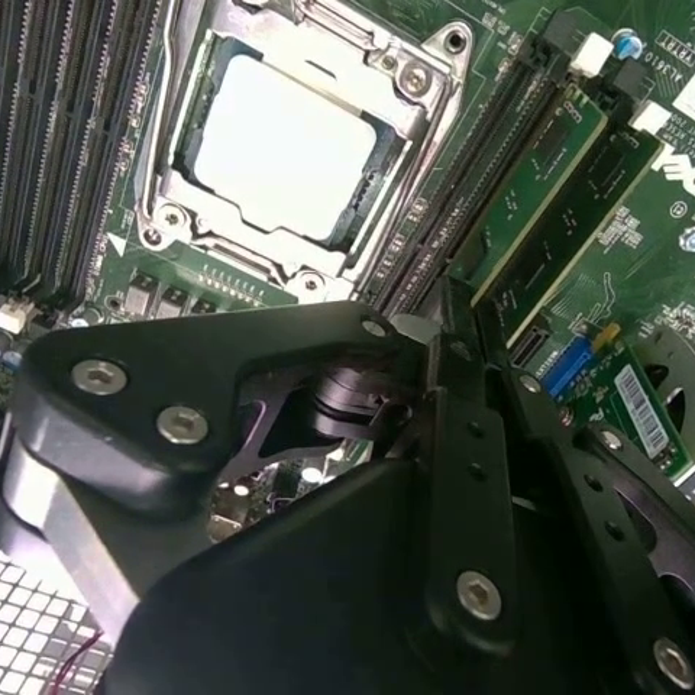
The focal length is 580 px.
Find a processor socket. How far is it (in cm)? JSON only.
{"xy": [312, 119], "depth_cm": 15.5}
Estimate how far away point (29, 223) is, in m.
0.181
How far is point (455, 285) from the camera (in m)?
0.166
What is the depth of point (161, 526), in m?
0.070
